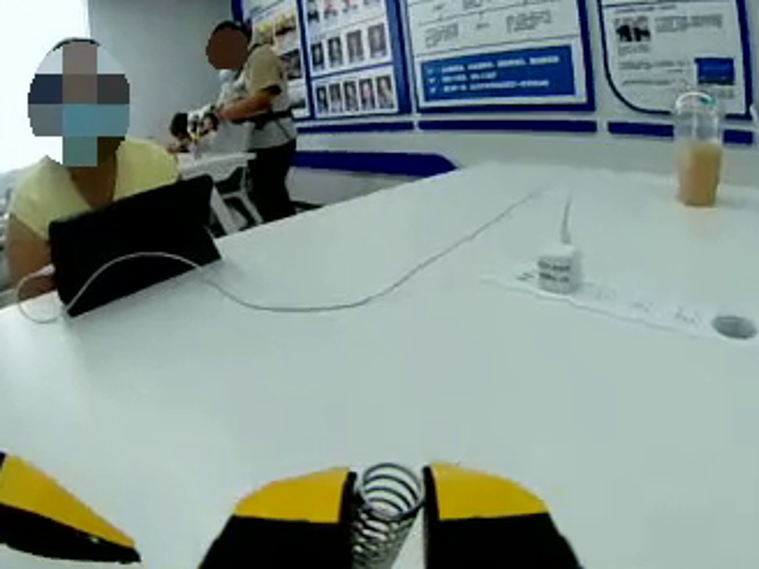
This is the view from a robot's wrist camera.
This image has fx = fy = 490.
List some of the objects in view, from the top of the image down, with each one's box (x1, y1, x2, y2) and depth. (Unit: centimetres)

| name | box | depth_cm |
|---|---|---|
| office chair | [215, 169, 259, 229] | 223.9 |
| white power adapter | [537, 192, 583, 294] | 41.8 |

